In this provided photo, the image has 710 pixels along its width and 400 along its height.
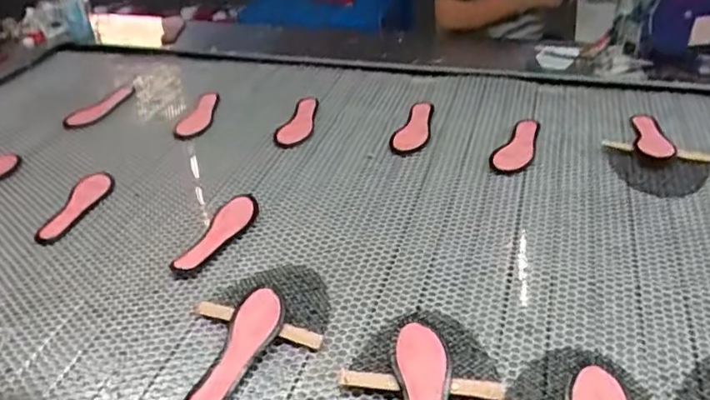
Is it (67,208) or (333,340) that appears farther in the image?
(67,208)

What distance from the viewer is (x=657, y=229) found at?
108.4cm

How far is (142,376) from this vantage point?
85.9 centimetres

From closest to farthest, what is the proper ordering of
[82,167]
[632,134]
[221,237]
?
[221,237] → [632,134] → [82,167]

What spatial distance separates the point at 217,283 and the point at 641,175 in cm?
84.8

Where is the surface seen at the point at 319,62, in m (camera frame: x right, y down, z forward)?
(-0.109, -0.424, 1.878)

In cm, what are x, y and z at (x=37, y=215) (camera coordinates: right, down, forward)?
(-63.7, 3.1, 122.1)

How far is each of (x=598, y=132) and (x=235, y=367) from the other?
0.943 m

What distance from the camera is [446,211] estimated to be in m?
1.167

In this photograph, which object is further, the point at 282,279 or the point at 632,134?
the point at 632,134

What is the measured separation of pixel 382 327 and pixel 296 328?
130 mm

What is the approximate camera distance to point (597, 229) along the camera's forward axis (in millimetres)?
1092

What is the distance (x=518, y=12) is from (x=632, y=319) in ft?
4.092

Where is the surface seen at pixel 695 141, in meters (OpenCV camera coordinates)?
(0.724, -0.125, 1.293)

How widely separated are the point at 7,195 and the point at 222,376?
0.760m

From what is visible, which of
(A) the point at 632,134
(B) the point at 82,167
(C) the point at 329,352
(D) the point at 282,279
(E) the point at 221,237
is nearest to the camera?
(C) the point at 329,352

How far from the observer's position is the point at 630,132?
1328 mm

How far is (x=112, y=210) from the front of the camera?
1.197 metres

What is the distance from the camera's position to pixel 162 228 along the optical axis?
115.9cm

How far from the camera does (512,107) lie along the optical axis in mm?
1480

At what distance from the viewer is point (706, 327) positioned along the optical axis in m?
0.885

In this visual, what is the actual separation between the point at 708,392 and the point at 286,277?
0.628 metres

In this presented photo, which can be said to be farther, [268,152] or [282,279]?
[268,152]
